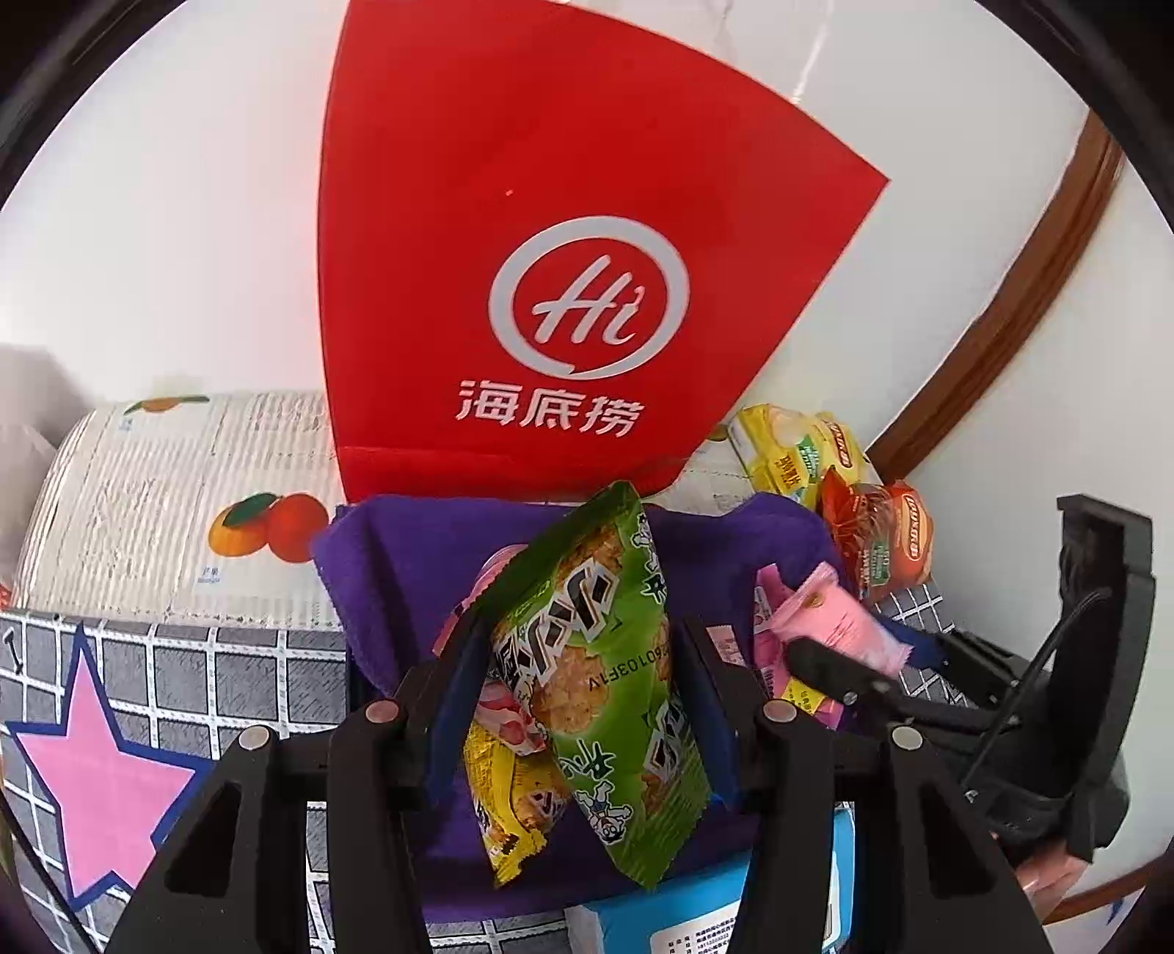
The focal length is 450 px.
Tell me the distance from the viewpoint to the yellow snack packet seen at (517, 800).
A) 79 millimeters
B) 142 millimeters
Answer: B
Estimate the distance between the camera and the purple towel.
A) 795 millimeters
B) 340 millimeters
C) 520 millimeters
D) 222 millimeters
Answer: D
